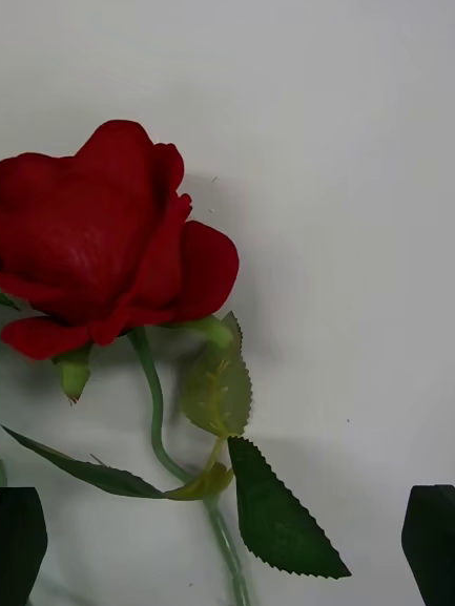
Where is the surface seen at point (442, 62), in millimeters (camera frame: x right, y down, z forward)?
(86, -97, 164)

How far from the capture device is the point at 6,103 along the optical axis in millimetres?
178

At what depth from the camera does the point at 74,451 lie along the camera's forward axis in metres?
0.18

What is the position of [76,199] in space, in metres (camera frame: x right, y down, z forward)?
(-0.043, -0.030, 0.116)

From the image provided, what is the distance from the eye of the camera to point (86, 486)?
7.15 inches

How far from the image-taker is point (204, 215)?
174 mm

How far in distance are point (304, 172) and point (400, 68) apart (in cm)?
5.6

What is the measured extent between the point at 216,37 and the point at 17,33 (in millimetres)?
90

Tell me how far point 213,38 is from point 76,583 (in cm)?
24.6

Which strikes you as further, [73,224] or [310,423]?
[310,423]

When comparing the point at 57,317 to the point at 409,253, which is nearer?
the point at 57,317

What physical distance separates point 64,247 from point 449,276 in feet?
0.47

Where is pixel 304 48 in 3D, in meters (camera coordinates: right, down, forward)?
(0.032, -0.105, 0.168)

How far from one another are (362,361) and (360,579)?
0.299 feet

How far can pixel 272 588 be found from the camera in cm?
17.7

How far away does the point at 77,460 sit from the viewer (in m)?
0.18

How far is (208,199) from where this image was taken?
173 millimetres

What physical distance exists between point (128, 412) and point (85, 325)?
0.07 meters

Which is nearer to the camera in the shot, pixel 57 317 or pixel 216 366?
pixel 57 317

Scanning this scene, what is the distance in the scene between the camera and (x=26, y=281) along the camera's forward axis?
116 mm

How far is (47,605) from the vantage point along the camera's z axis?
18.5cm
